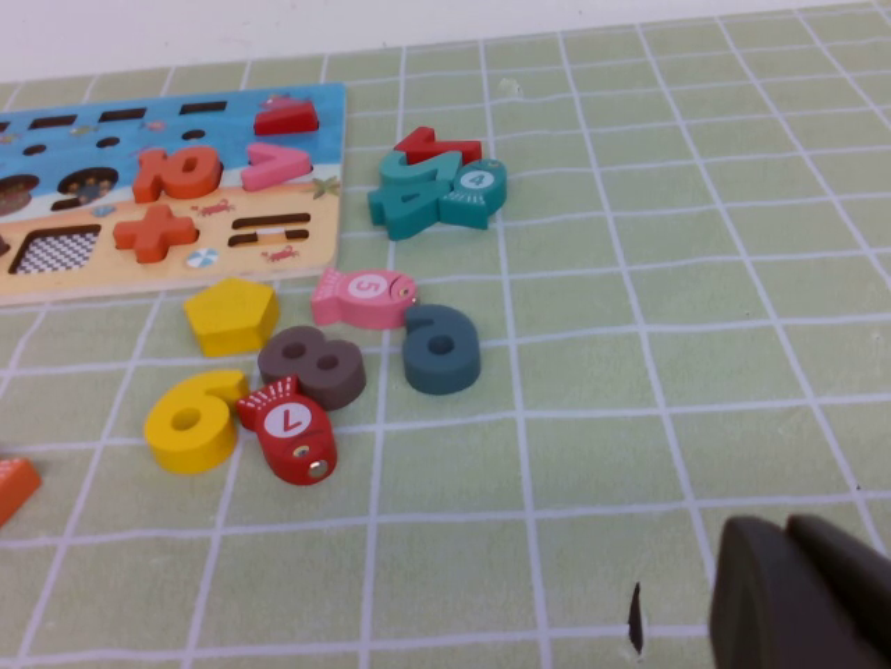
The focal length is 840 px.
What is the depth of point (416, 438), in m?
0.281
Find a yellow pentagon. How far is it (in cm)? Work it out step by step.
Pixel: (230, 314)
Opposite edges: (189, 327), (277, 306)
Size in pixels = √((277 - 189)² + (327 - 306)²) = 90 px
True size ≈ 3.4 cm
Distance = focal length · true size / size in pixels = 840 · 3.4 / 90 = 31.7 cm
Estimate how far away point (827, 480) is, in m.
0.258
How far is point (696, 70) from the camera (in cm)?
44.8
